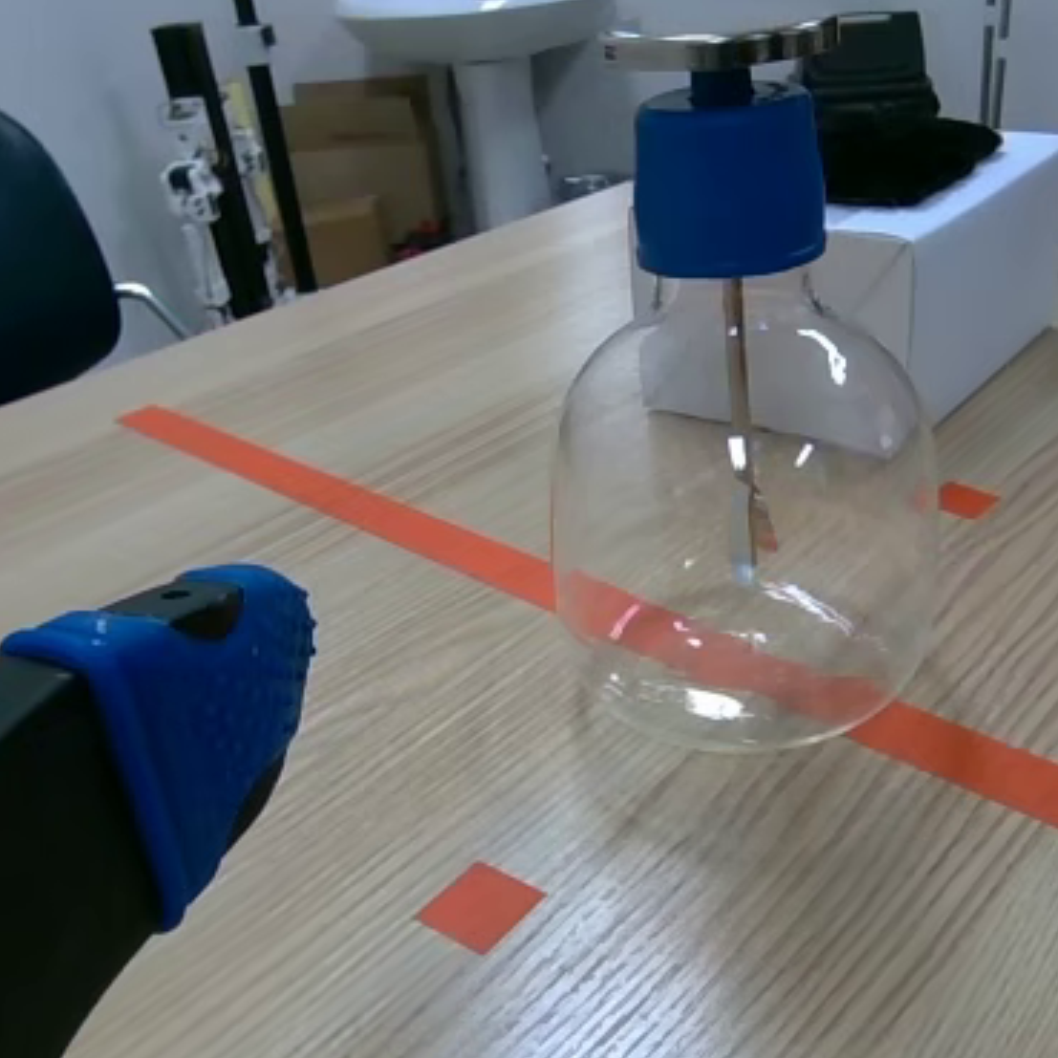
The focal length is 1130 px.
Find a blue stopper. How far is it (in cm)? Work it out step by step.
Pixel: (726, 173)
Endpoints: (729, 73), (729, 276)
Span in the image = 276 - 73 = 203 px
Actual span ≈ 3.7 cm
Distance = focal length · actual span / span in the image = 1130 · 3.7 / 203 = 20.6 cm
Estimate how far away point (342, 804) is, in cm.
26.6
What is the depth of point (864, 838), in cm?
24.6
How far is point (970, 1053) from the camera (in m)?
0.20
